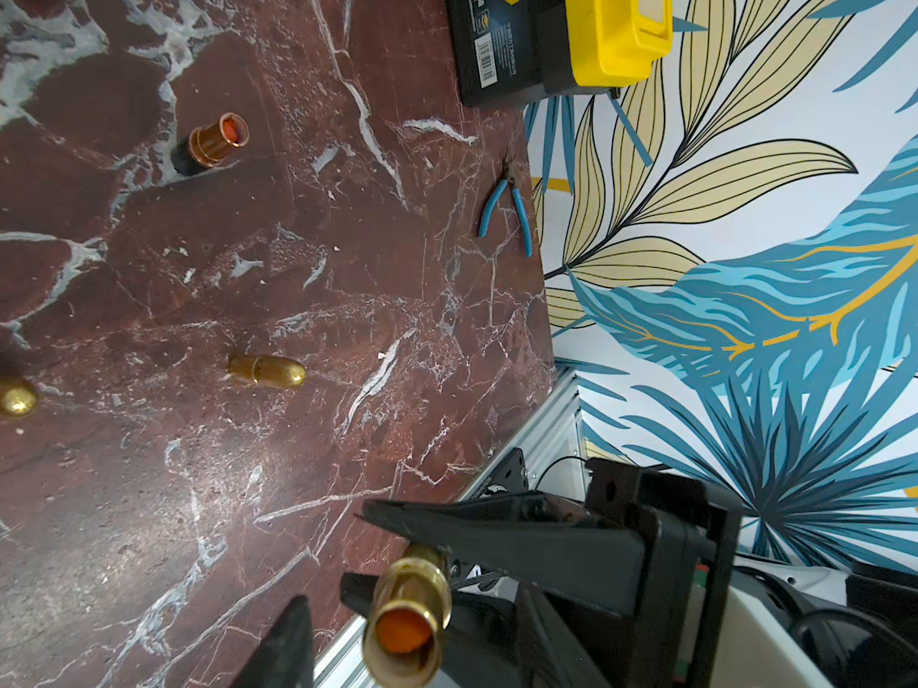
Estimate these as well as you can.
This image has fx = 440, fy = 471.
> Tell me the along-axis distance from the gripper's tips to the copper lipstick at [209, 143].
8.1 in
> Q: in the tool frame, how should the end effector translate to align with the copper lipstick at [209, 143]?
Left by 4.5 in, then up by 3.1 in
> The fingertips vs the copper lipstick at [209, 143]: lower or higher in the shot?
Lower
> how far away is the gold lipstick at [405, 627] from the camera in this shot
3.9 in
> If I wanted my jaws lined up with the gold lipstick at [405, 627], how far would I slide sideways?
Left by 0.1 in
